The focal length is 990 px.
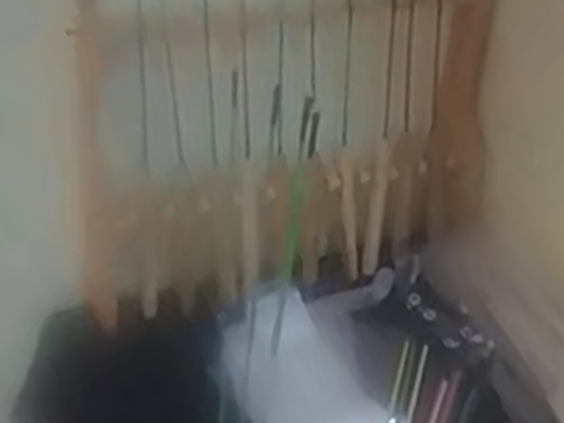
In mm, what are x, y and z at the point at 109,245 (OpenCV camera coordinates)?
(-193, 39, 1114)

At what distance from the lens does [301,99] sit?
45.50 inches

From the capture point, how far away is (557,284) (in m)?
1.045

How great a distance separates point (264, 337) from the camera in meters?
1.136

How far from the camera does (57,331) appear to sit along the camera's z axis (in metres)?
1.192

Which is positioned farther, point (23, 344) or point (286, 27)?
point (23, 344)

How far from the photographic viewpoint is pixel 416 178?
121.6 centimetres

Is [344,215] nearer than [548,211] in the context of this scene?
No

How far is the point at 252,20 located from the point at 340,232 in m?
0.280

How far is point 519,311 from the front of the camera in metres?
1.058

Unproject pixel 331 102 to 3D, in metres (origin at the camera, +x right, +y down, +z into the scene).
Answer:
(0.059, -0.129, 1.177)

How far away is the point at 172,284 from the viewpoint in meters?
1.164

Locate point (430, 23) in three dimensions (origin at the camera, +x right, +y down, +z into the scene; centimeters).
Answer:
(17.9, -22.8, 120.0)

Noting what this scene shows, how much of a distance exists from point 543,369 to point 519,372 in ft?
0.084

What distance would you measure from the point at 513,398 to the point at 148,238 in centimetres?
43.5

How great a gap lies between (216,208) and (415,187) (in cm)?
25.5

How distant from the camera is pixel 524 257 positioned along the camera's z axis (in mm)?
1072

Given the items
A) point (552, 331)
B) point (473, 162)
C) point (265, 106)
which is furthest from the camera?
point (473, 162)

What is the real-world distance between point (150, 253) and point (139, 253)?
1.2 centimetres

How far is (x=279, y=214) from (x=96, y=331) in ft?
0.878

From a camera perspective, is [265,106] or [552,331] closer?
[552,331]

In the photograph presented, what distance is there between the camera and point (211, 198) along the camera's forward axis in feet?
3.735

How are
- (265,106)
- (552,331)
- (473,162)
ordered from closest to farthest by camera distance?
(552,331) → (265,106) → (473,162)
